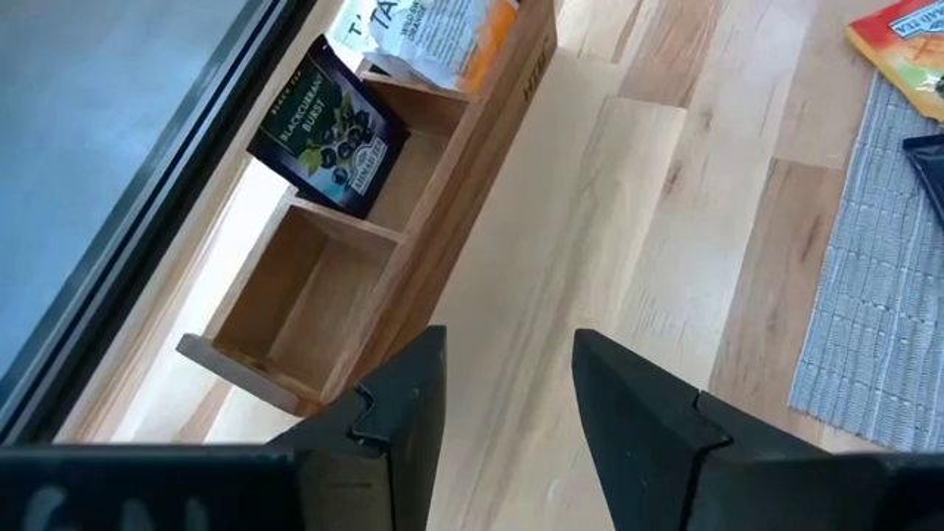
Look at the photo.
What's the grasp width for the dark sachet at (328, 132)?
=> It's about 7.1 cm across.
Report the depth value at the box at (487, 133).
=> About 24.0 cm from the camera.
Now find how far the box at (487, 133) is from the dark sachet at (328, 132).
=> Close to 7.8 cm.
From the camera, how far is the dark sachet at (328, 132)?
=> That's 23.2 cm.
